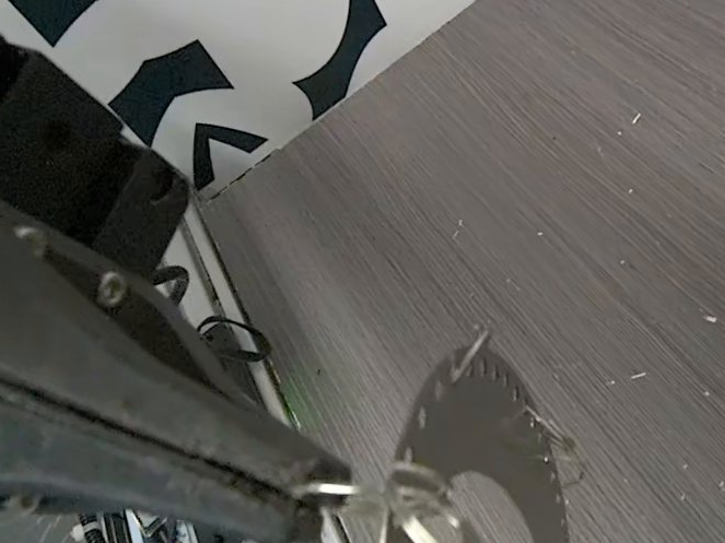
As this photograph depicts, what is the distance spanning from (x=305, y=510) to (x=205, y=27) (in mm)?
654

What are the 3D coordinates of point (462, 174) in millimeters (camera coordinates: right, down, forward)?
(84, -76, 598)

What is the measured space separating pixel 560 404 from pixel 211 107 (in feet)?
1.51

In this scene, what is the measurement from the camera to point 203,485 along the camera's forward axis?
10.9 cm

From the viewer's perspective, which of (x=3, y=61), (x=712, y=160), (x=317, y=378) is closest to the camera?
(x=3, y=61)

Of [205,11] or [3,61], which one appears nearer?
[3,61]

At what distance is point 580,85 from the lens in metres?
0.59

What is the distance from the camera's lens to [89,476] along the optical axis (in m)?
0.11

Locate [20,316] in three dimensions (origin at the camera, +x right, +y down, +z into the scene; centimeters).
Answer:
(-4.6, 0.5, 11.5)

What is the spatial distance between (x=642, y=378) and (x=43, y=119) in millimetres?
377

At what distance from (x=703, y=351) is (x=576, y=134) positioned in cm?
20.6

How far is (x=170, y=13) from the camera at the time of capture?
68.3cm

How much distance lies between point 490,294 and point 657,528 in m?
0.19

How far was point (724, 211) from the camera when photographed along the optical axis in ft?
1.53

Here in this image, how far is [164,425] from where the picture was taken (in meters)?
0.11

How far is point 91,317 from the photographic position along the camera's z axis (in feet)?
0.39

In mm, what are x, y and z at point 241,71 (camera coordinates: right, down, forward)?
(-113, -186, 741)

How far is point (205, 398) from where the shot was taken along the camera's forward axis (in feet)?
0.38

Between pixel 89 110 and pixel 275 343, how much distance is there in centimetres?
43.8

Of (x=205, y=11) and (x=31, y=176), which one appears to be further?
(x=205, y=11)

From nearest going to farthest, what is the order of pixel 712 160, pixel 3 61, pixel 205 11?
pixel 3 61, pixel 712 160, pixel 205 11

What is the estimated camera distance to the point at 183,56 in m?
0.71
